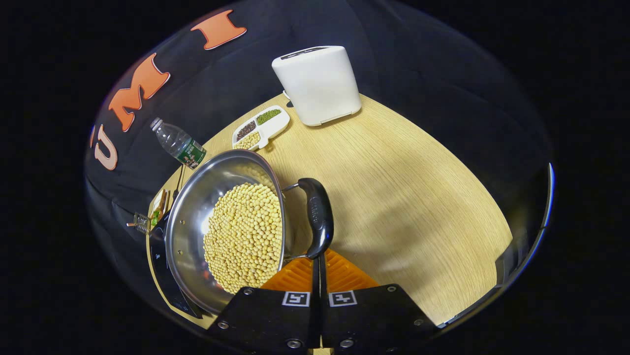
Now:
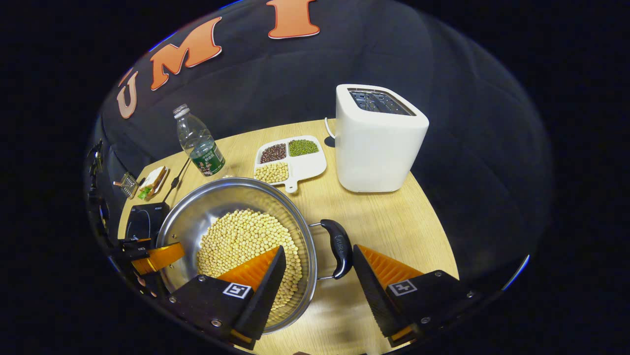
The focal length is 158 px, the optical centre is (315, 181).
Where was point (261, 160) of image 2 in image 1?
[237, 140]
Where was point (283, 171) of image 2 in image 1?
[255, 137]
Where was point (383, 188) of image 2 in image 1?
[342, 111]
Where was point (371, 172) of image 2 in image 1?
[321, 100]
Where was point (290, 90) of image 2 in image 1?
[243, 81]
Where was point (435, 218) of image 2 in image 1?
[413, 125]
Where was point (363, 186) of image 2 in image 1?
[323, 116]
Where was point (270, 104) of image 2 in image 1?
[232, 98]
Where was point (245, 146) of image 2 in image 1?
[224, 139]
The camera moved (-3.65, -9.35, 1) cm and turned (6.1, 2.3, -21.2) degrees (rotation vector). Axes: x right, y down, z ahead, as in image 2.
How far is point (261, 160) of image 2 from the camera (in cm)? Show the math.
In image 1: (237, 140)
Lens distortion: too large to triangulate
Depth ≈ 35.4 cm
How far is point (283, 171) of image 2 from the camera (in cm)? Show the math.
In image 1: (255, 137)
Lens distortion: too large to triangulate
Depth ≈ 30.6 cm
